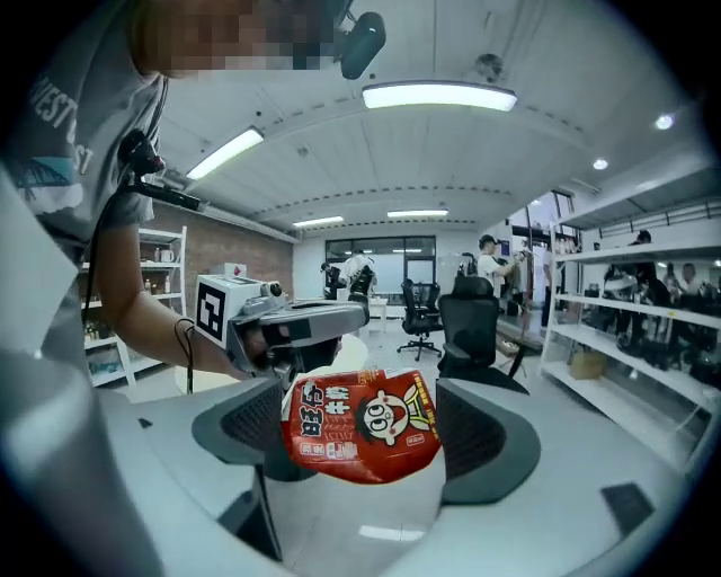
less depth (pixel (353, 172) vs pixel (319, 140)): Pixel (319, 140).
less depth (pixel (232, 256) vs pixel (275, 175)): Pixel (275, 175).
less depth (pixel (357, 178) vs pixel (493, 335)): Pixel (493, 335).
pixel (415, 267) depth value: 509 cm.
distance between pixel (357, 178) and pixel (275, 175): 154 cm.
